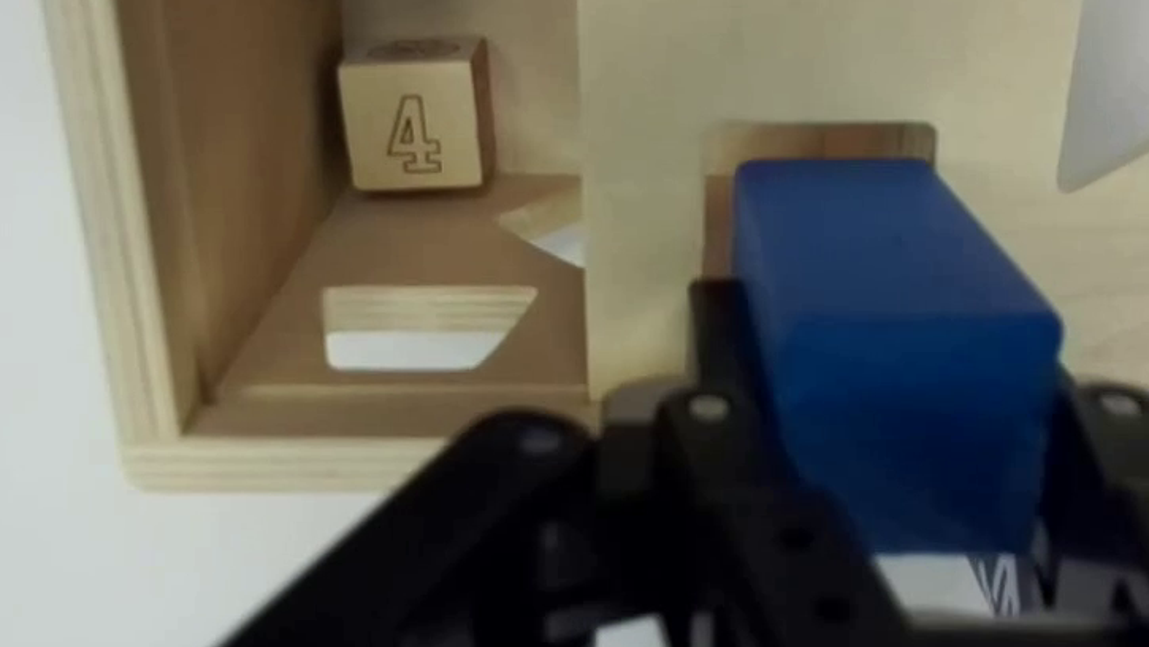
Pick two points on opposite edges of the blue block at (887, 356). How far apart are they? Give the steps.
True span ≈ 3.2 cm
Endpoints: (761, 356), (1057, 356)
Apparent span = 1057 − 761 = 296 px
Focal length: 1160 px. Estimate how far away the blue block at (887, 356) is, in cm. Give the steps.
Depth = focal length × true span / apparent span = 1160 × 3.2 / 296 = 12.5 cm
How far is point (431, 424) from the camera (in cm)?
18.4
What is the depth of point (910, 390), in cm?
12.7
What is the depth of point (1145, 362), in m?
0.181
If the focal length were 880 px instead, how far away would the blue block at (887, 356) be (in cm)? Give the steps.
Depth = focal length × true span / apparent span = 880 × 3.2 / 296 = 9.5 cm
